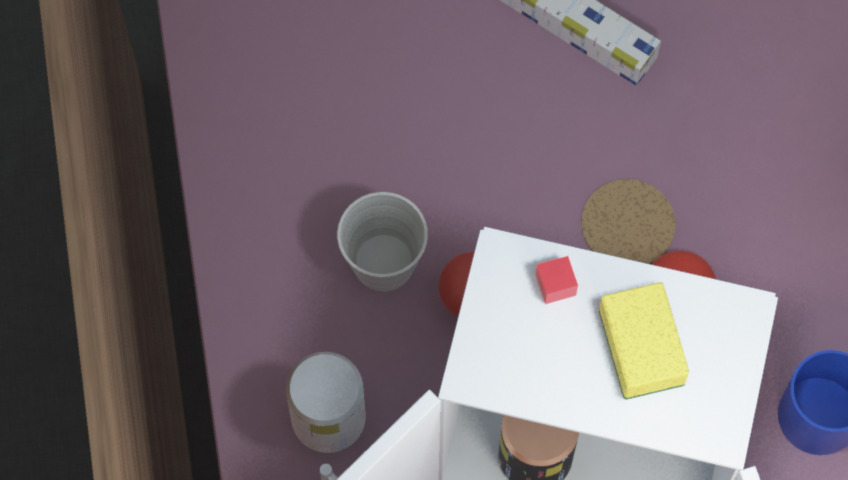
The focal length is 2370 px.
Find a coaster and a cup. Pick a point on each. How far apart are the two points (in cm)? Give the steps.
Coaster: pixel (628, 221), depth ≈ 244.5 cm
Cup: pixel (382, 239), depth ≈ 243.8 cm
Offset across the image ≈ 25.4 cm
Depth offset = 244.5 − 243.8 = 0.7 cm
Distance = √(offset across the image² + depth offset²) = √(25.4² + 0.7²) = 25.4 cm
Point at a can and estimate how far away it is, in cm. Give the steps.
Position in the image: (535, 450)
Edge pixels: (499, 445), (571, 462)
Span in the image = √((571 − 499)² + (462 − 445)²) = 74 px
Real span ≈ 7.1 cm
Distance = focal length × real span / span in the image = 2370 × 7.1 / 74 = 227.4 cm
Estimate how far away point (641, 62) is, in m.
2.46
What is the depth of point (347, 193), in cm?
245.9
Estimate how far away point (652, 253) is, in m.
2.43
